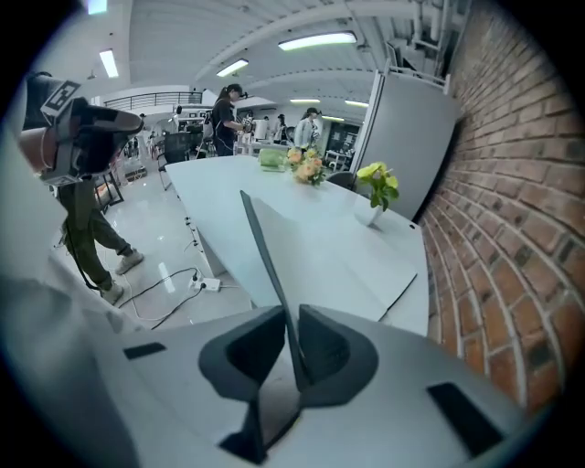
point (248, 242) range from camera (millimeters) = 223
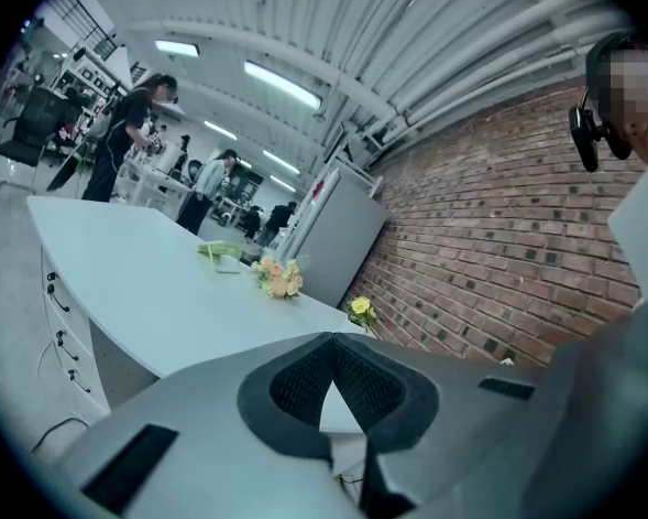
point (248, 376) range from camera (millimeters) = 60
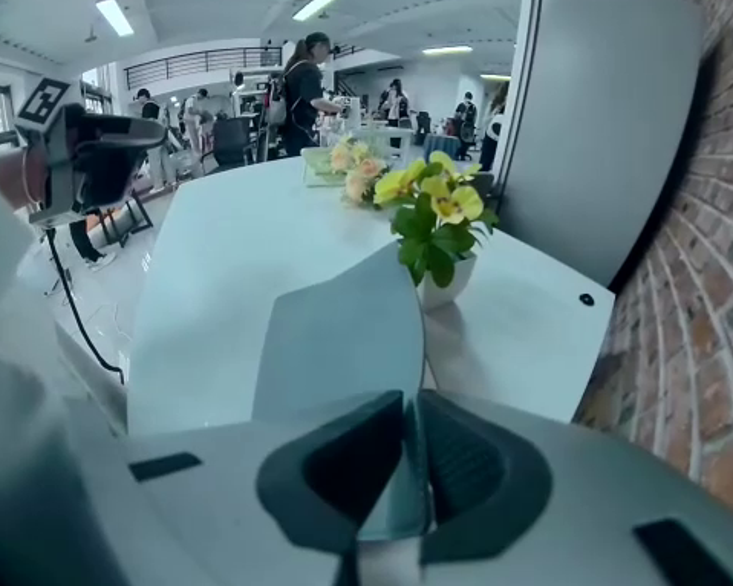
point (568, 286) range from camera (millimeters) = 266
